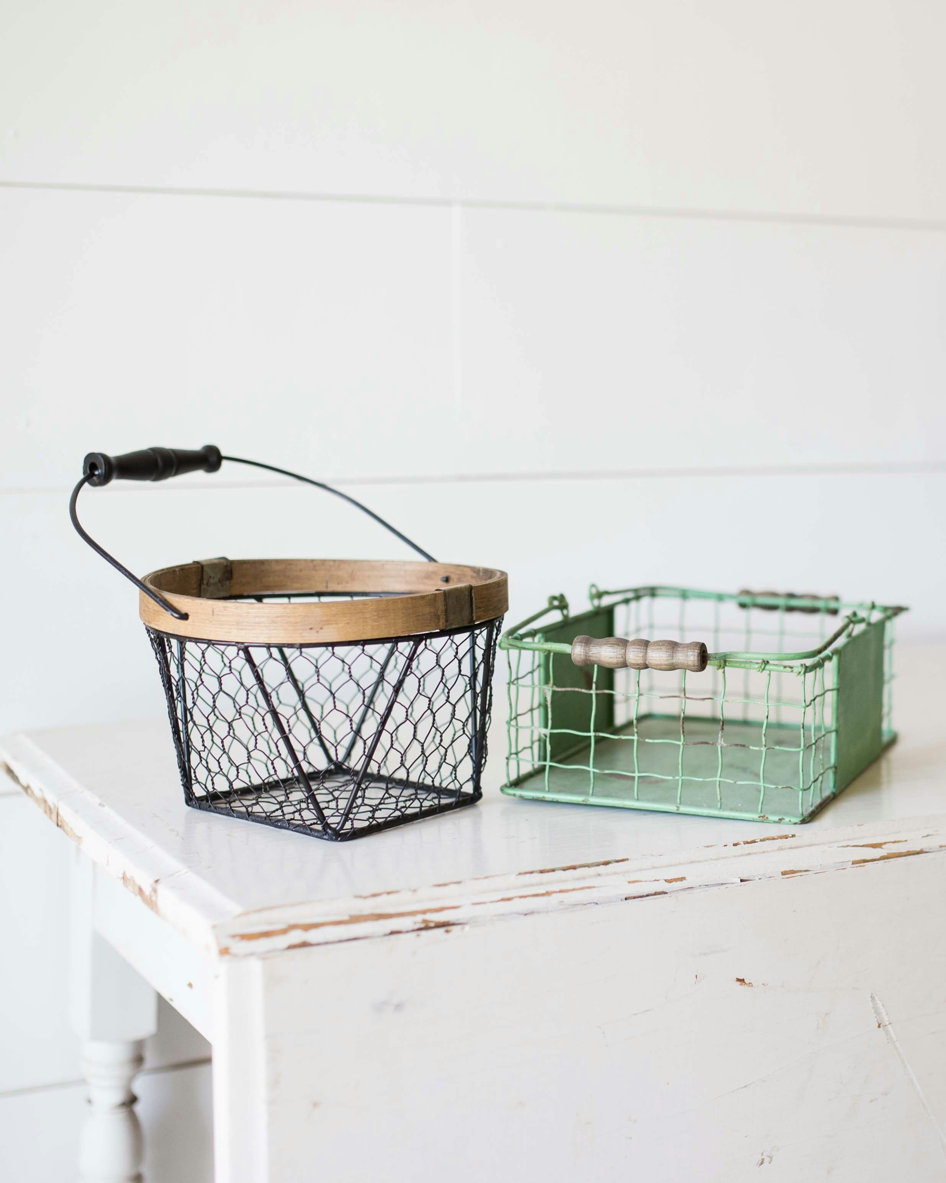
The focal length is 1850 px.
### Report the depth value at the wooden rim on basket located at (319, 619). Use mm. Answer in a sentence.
The wooden rim on basket located at (319, 619) has a depth from the camera of 1064 mm.

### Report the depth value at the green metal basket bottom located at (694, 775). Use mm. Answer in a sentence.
The green metal basket bottom located at (694, 775) has a depth from the camera of 1217 mm.

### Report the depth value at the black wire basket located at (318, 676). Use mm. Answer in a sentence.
The black wire basket located at (318, 676) has a depth from the camera of 1127 mm.

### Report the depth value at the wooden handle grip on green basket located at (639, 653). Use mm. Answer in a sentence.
The wooden handle grip on green basket located at (639, 653) has a depth from the camera of 1088 mm.

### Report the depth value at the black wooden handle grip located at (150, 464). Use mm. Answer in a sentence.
The black wooden handle grip located at (150, 464) has a depth from the camera of 1147 mm.

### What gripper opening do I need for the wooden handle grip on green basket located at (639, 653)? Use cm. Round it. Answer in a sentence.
The wooden handle grip on green basket located at (639, 653) measures 2 cm across.

